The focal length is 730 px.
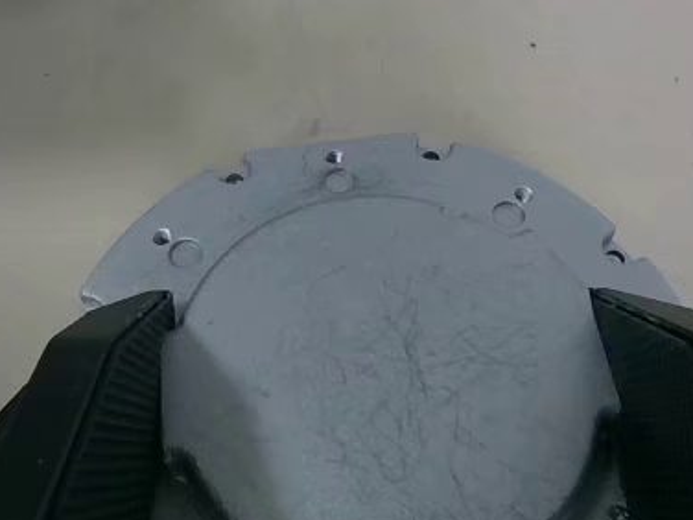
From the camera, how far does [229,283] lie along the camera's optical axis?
98mm

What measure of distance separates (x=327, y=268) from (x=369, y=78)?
0.084 metres

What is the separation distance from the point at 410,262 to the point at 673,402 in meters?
0.036

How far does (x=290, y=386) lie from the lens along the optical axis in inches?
3.59

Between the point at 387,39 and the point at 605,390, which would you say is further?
the point at 387,39

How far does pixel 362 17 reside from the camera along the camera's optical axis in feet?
0.583

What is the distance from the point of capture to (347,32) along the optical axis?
6.92 inches

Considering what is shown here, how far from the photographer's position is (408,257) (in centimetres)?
10.0

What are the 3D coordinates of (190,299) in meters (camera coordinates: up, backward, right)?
(-0.005, -0.099, -0.021)

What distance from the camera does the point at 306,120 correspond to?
0.165m

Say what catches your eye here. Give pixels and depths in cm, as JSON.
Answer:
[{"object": "lid", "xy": [384, 382], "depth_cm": 9.2}]

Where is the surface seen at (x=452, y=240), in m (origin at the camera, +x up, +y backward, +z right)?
(0.003, -0.102, 0.015)

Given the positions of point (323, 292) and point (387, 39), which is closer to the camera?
point (323, 292)

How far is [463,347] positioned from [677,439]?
0.087 ft

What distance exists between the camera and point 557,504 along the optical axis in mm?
86

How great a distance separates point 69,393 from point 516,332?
5.6 centimetres

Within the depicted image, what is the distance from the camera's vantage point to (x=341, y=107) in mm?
167
